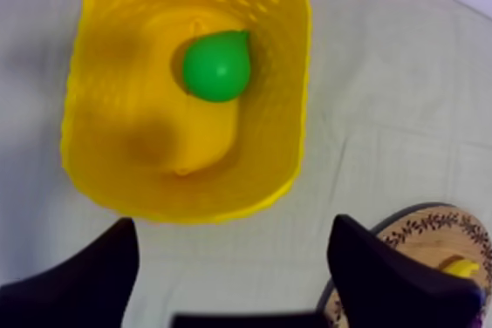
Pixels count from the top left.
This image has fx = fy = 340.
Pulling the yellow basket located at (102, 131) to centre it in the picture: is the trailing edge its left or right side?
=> Left.
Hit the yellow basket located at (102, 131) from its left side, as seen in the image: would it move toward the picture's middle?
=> Yes.
